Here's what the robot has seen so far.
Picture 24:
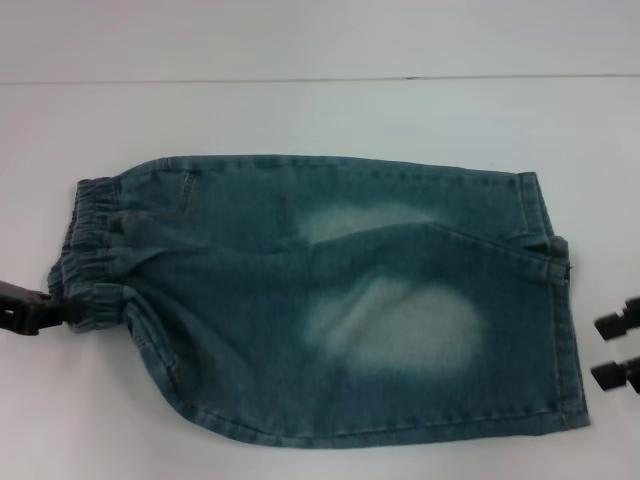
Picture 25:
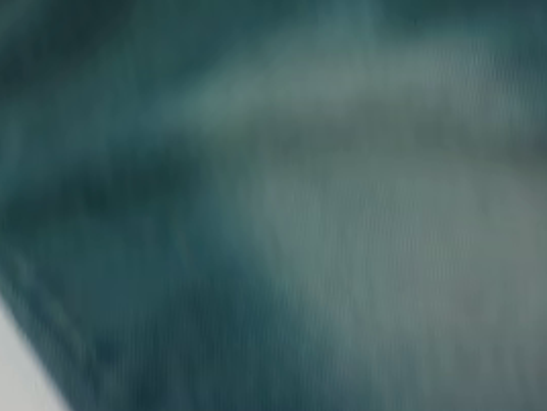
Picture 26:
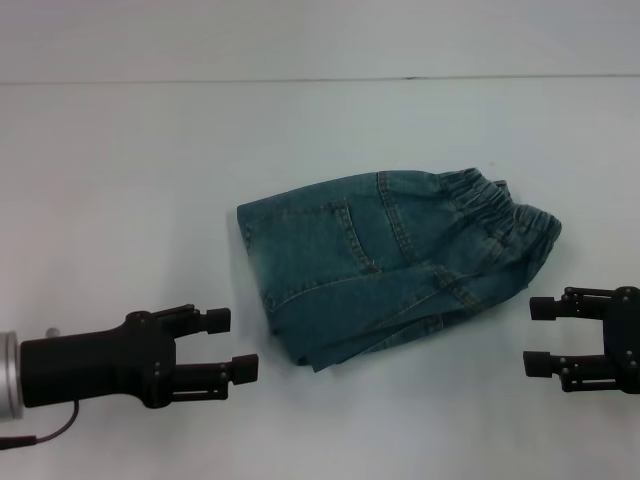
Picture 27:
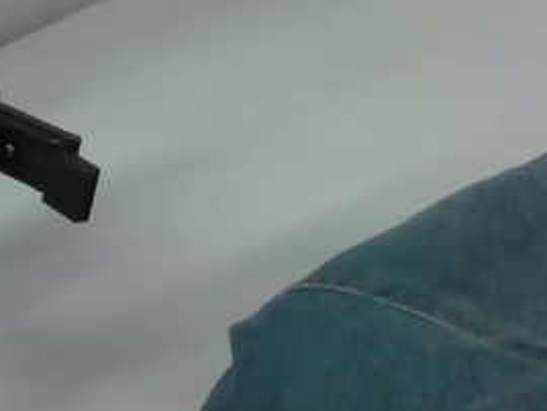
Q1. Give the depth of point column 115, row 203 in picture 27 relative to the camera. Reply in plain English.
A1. Close to 0.609 m.

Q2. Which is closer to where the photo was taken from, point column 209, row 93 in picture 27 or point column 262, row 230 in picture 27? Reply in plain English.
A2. It looks like point column 262, row 230 in picture 27 is nearer.

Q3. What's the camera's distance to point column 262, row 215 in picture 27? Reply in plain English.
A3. Depth: 0.550 m.

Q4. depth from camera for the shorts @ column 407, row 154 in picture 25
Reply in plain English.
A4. About 0.368 m.

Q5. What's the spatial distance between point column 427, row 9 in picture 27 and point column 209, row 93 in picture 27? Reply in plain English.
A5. Estimated: 0.130 m.

